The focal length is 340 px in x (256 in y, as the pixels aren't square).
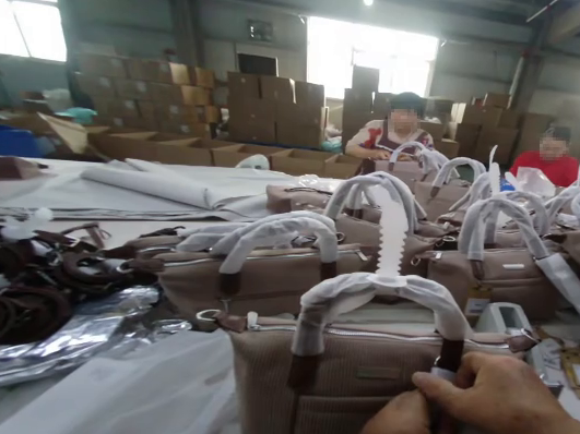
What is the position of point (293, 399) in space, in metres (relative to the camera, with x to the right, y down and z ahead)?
(0.003, 0.233, 0.330)

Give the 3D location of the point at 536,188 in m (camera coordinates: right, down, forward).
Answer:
(1.101, -0.189, 1.297)

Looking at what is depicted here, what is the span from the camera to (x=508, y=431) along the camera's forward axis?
0.20m

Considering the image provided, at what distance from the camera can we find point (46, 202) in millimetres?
1285

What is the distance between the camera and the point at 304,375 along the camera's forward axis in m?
0.34

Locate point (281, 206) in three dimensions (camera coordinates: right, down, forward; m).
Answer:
(-0.010, -0.037, 1.059)

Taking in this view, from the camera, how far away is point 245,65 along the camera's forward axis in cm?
654.6

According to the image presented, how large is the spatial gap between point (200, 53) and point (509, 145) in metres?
5.61

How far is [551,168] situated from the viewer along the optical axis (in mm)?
1766

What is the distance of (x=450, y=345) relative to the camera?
0.28m

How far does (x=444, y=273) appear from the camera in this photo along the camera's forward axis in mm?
533

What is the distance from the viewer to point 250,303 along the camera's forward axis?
0.55 meters

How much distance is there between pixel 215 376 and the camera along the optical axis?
0.50 meters
